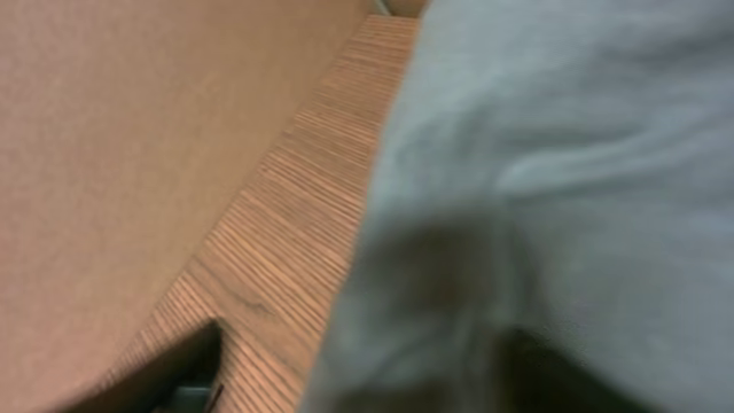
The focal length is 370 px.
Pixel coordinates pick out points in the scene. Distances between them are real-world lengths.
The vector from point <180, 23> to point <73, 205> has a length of 14.1cm.
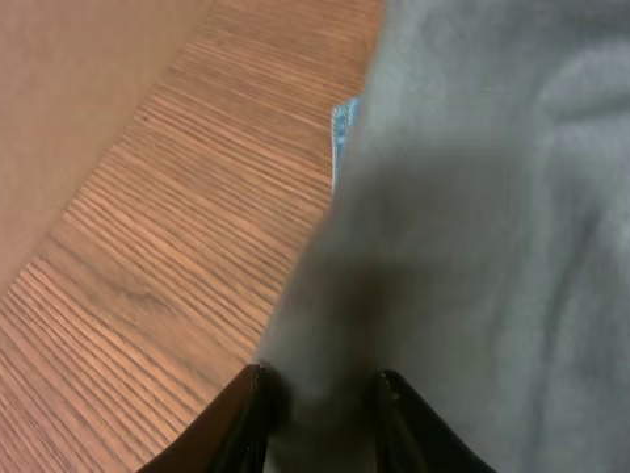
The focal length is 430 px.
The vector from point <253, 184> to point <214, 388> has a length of 10.7cm.
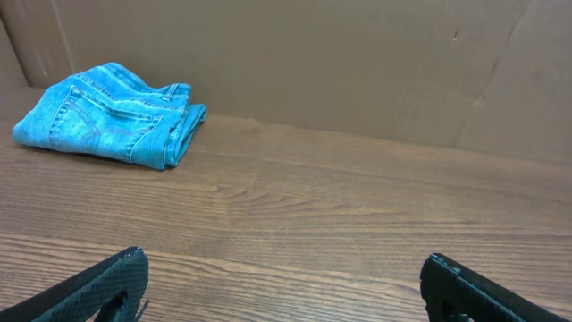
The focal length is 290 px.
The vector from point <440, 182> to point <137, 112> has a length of 51.4cm.
